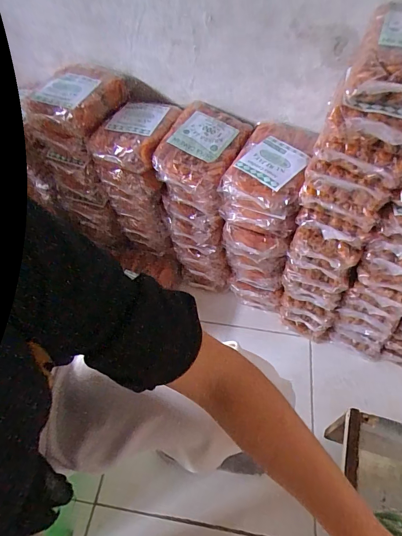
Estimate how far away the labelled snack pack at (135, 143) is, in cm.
68.0
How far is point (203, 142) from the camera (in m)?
0.62
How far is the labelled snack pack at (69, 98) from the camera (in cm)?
67.1
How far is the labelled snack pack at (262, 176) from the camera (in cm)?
61.6
